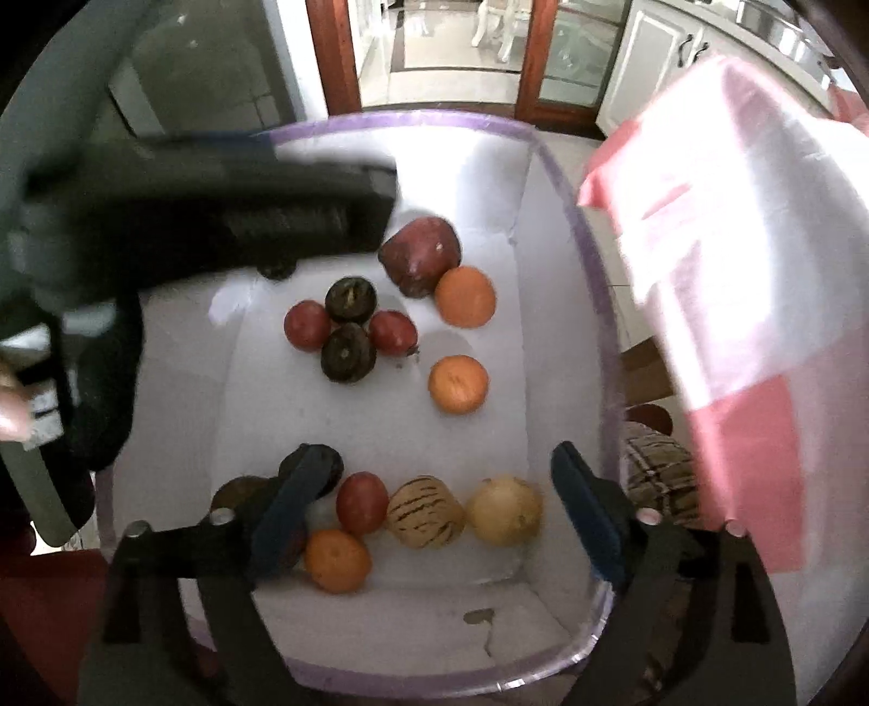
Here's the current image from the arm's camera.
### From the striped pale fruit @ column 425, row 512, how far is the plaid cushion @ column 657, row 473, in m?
0.265 meters.

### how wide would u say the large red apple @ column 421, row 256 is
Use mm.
61 millimeters.

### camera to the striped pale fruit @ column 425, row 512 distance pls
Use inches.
6.7 inches.

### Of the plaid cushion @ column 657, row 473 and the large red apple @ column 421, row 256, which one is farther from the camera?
The plaid cushion.

